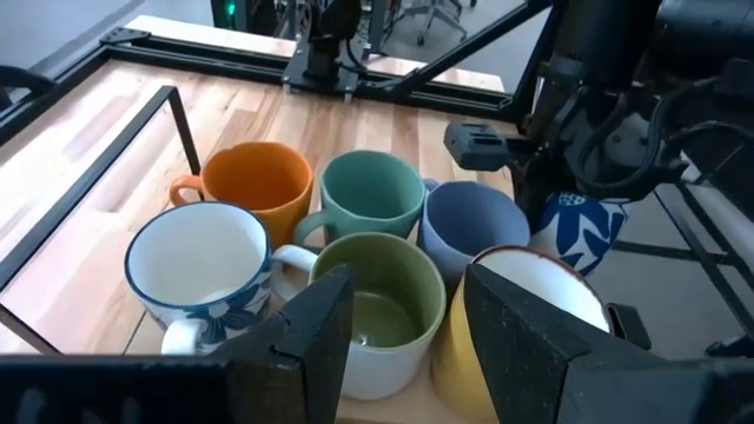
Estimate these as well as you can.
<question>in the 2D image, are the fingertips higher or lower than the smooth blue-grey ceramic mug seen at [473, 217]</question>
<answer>Lower</answer>
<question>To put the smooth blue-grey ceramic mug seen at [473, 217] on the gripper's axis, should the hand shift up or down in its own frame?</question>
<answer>down</answer>
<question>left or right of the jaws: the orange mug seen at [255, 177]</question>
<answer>left</answer>
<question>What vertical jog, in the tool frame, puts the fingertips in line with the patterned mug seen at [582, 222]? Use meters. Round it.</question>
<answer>0.06 down</answer>
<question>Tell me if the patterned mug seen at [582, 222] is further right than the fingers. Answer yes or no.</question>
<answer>Yes</answer>
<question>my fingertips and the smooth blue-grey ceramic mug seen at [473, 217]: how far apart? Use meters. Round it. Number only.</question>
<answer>0.26</answer>
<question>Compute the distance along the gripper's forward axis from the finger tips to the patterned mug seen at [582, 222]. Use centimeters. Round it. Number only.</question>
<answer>20</answer>
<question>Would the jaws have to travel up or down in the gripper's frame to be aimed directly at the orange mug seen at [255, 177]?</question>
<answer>down</answer>
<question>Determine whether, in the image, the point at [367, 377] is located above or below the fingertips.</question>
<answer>Below</answer>
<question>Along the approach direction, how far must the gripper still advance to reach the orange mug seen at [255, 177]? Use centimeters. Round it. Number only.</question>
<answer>24</answer>
